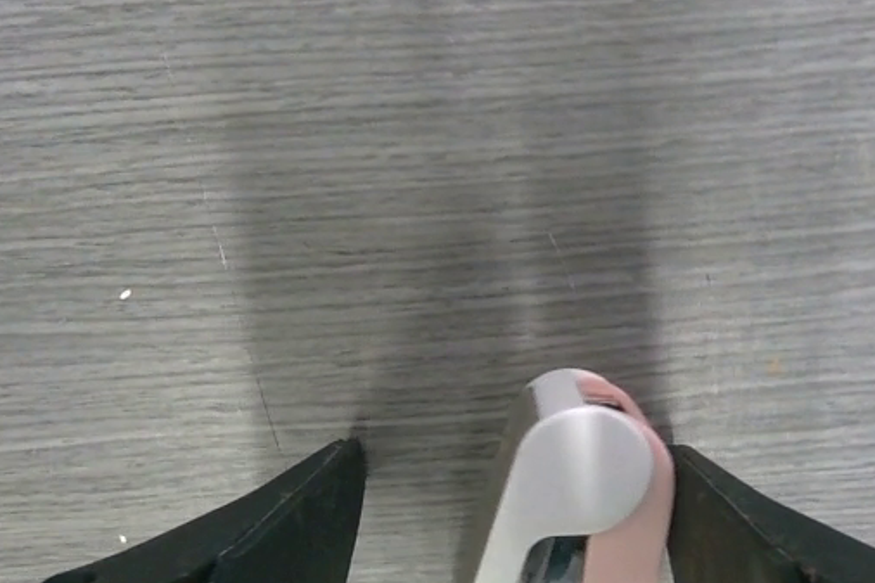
- Is the pale pink stapler located at the right of the gripper, in this picture?
- Yes
